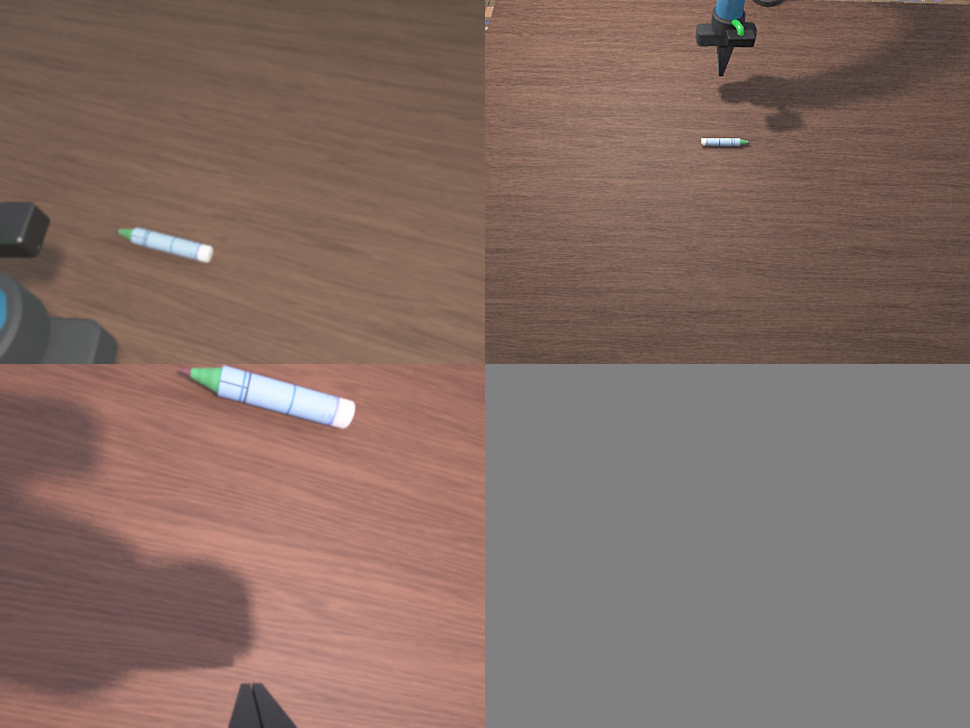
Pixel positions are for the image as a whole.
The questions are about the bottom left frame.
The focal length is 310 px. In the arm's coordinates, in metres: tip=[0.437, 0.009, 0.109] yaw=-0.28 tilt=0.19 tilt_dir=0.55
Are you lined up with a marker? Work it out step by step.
Marker: pixel (275, 395)
Going straight down, the gripper lands at: (241, 675)
Offset right in the image ≈ 0.020 m
Offset up in the image ≈ 0.166 m
Image right, in the arm's axes = (cos(yaw), sin(yaw)) = (cos(-0.28), sin(-0.28)) = (0.961, -0.276)
Image up, in the arm's axes = (-sin(yaw), cos(yaw)) = (0.276, 0.961)
Move = offset right · image right + offset up · image up = 0.020 · (0.961, -0.276) + 0.166 · (0.276, 0.961) = (0.065, 0.154) m
Goal = tip + move = (0.437, 0.009) + (0.065, 0.154) = (0.502, 0.163) m
Length of the move = √(0.065² + 0.154²) = 0.167 m
Lined up (within 0.02 m)? 0.167 ≥ 0.02, so no
